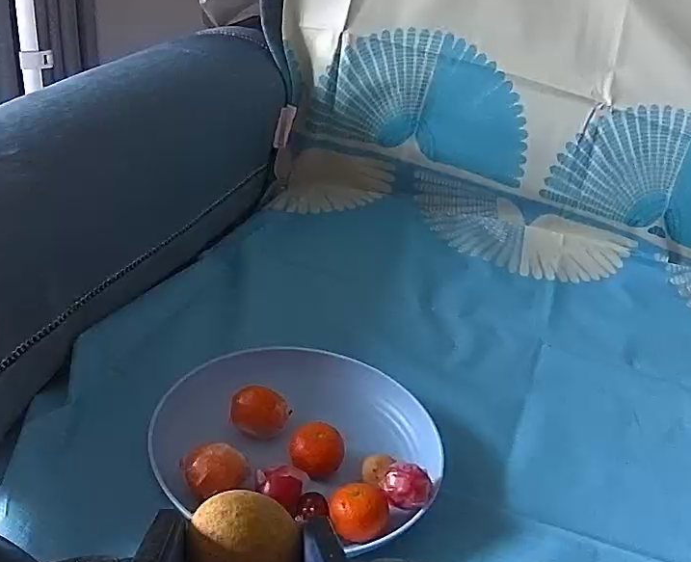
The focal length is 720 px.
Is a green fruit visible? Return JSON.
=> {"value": false}
Point to a dull yellow-brown round fruit, then give the depth in centimetres. Return JSON.
=> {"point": [243, 548], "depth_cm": 11.9}
